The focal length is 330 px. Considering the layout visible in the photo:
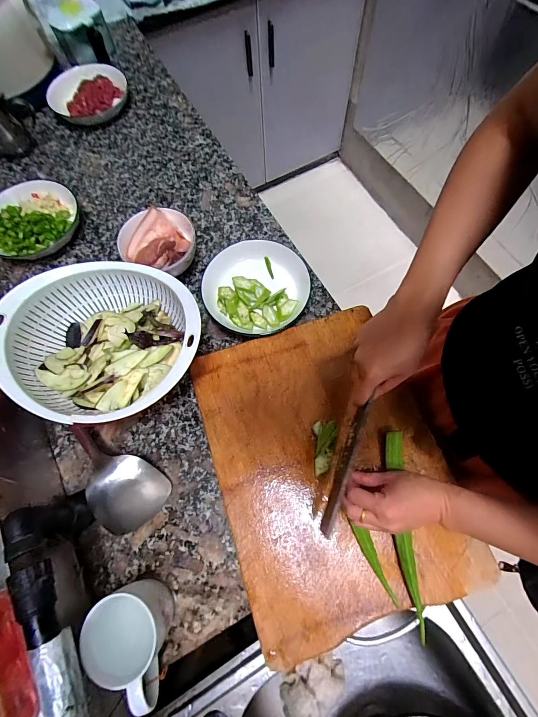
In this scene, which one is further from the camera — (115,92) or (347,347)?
(115,92)

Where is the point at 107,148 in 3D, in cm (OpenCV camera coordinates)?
(-33.7, -43.9, 68.1)

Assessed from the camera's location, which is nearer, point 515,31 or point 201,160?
point 201,160

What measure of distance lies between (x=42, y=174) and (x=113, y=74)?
0.286 metres

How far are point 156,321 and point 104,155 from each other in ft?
1.468

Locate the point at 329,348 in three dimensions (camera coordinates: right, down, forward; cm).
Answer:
(9.1, -1.4, 48.7)

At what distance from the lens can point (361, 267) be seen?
4.536 ft

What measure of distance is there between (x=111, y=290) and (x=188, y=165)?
33.3 cm

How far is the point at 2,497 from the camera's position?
35.6 cm

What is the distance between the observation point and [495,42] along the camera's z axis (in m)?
0.903

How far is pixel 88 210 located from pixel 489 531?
791 mm

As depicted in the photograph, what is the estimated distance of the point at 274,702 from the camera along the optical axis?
1.673 ft

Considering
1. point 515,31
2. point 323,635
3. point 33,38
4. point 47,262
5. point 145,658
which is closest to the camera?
point 145,658

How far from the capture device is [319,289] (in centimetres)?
54.9

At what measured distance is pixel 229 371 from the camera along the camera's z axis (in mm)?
485

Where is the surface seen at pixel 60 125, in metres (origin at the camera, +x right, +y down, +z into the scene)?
(-0.449, -0.501, 0.699)

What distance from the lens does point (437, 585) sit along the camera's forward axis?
38.5 centimetres

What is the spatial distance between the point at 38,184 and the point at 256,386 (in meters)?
0.564

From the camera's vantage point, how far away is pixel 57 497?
1.413 ft

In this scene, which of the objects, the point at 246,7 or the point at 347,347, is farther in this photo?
the point at 246,7

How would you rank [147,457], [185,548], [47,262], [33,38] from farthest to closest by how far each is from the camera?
[33,38], [47,262], [147,457], [185,548]

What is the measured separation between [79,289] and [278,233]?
0.343 metres

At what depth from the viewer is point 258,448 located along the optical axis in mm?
447
